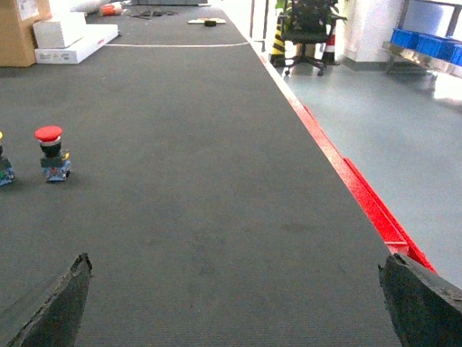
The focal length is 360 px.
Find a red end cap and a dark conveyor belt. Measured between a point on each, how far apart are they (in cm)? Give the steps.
Red end cap: at (46, 134), depth ≈ 51.9 cm
Dark conveyor belt: at (235, 254), depth ≈ 42.3 cm
Difference across the image ≈ 30.2 cm
Depth difference = 51.9 − 42.3 = 9.6 cm
Total distance = √(difference across the image² + depth difference²) = √(30.2² + 9.6²) = 31.7 cm
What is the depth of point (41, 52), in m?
1.17
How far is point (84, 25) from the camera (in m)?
1.37
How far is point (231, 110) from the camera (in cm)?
84.1
